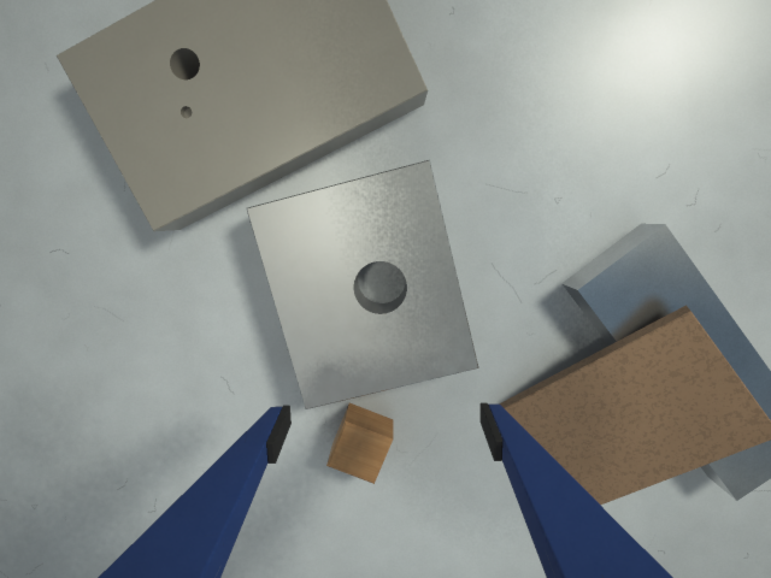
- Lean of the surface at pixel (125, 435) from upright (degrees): 90
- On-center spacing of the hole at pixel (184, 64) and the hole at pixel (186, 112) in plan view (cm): 2
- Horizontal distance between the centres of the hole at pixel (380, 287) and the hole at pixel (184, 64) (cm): 13
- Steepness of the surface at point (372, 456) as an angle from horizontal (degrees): 0
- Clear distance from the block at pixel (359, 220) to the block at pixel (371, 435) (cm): 1
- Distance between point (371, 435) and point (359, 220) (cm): 10
